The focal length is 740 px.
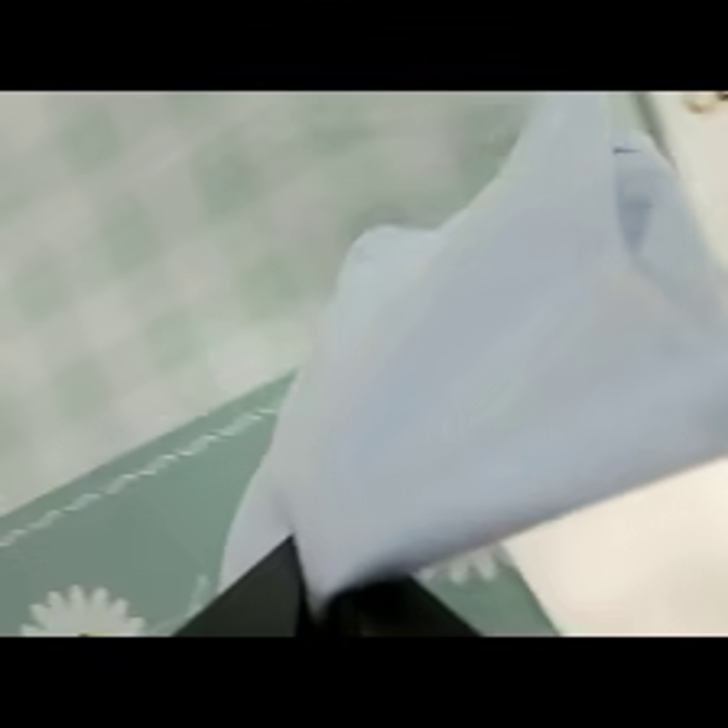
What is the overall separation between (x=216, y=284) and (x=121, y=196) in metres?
0.094

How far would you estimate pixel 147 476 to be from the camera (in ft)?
1.877

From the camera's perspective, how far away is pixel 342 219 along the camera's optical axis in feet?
1.674

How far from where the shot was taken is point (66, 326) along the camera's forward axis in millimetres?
567

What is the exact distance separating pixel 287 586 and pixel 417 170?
396 millimetres

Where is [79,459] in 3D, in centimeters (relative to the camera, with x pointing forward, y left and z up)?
(58.2, 18.5, -4.3)

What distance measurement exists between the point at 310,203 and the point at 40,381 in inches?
9.89

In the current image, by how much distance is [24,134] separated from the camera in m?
0.550

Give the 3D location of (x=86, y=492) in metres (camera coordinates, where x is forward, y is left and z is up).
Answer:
(0.584, 0.180, -0.069)

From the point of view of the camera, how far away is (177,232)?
1.763ft

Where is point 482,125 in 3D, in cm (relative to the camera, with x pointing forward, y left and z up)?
(47.8, -10.7, 17.9)

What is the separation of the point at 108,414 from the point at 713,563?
43.9 centimetres

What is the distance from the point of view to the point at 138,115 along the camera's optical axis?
0.529m

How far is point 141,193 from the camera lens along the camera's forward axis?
538 mm

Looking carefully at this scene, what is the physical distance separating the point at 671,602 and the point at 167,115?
0.480 m

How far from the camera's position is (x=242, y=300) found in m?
0.537

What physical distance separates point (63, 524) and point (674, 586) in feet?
1.475

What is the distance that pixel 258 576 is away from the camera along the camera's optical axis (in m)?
0.160
